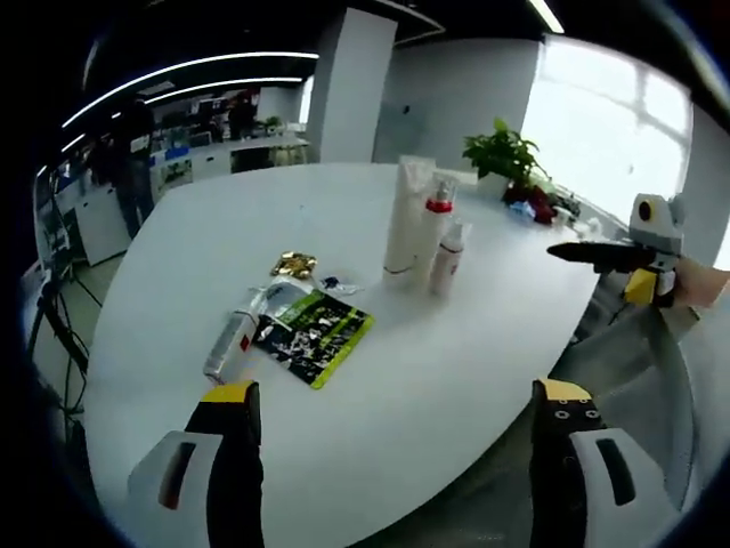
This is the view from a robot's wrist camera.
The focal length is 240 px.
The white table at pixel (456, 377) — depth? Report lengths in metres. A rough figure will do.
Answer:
0.24 m
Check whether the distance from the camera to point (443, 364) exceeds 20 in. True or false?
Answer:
false
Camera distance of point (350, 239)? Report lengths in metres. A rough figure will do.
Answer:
0.46 m
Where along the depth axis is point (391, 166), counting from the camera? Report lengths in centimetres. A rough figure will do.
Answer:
121 cm
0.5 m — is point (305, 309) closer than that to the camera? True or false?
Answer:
true
